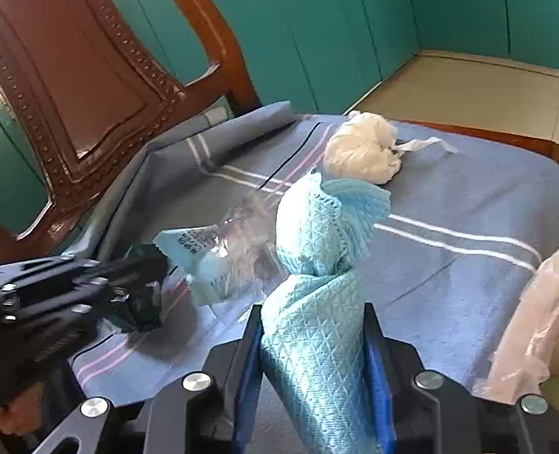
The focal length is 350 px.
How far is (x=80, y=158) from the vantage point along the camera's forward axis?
1.136 ft

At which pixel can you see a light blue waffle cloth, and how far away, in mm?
(320, 290), 106 mm

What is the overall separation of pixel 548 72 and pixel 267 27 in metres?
1.116

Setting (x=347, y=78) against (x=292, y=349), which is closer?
(x=292, y=349)

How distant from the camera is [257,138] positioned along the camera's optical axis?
1.428 ft

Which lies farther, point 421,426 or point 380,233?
point 380,233

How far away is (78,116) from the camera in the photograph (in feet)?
1.105

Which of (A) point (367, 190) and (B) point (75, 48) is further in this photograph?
(B) point (75, 48)

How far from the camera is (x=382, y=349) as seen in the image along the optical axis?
0.089 m

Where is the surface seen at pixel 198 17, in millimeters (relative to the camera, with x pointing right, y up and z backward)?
(-115, 278, -405)

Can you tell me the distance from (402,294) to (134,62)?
379mm

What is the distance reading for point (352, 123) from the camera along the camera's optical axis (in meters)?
0.294

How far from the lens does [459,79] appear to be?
1175mm

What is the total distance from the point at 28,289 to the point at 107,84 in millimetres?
272

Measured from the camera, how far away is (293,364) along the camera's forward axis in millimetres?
98

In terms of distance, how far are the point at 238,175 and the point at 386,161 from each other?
178 millimetres

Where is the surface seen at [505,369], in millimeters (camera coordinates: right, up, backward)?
(94, -61, -119)

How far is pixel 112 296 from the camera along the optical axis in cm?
18.3
